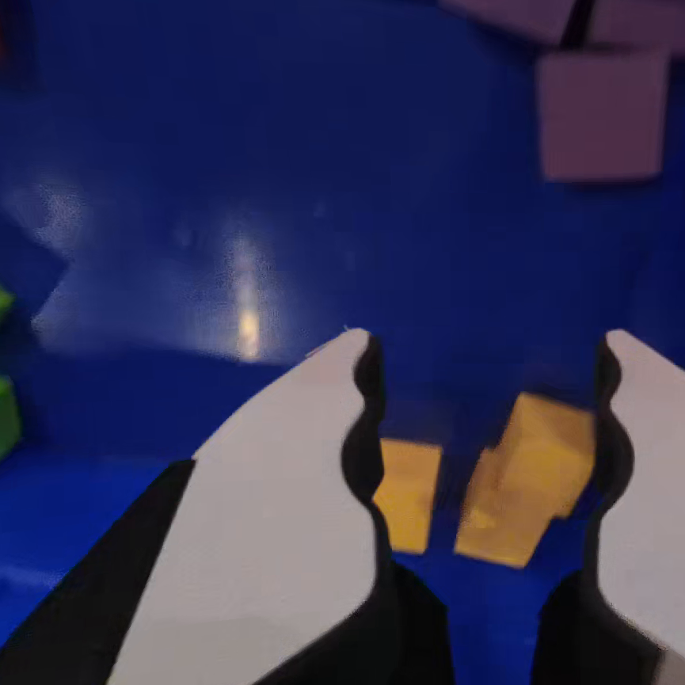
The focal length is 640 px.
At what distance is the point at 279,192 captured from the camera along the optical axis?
0.607ft

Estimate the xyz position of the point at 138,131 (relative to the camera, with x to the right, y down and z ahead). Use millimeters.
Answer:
(-49, -54, 188)

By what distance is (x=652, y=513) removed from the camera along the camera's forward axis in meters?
0.074

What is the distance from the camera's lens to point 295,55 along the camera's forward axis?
166 millimetres

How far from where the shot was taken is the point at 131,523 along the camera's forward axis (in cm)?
8.9

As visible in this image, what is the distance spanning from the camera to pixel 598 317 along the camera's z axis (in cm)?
17.6

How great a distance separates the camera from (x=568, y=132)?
13.2 centimetres

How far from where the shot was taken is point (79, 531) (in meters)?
0.230

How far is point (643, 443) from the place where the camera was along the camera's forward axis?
86mm

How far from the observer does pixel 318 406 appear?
106mm
